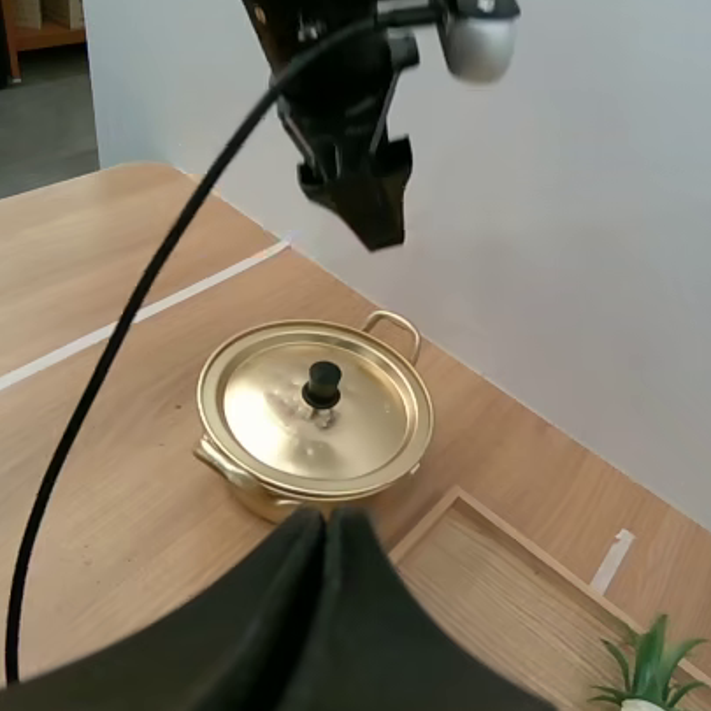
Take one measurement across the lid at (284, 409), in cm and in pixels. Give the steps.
True size ≈ 16.5 cm
Endpoints: (201, 409), (430, 409)
Apparent size = 430 - 201 = 229 px
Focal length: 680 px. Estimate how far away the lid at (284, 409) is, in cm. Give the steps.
Depth = focal length · true size / apparent size = 680 · 16.5 / 229 = 49.0 cm
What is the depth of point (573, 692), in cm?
44.5
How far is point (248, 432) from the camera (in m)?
0.460
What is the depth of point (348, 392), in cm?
50.7
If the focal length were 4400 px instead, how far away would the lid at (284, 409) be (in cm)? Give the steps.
Depth = focal length · true size / apparent size = 4400 · 16.5 / 229 = 317.0 cm
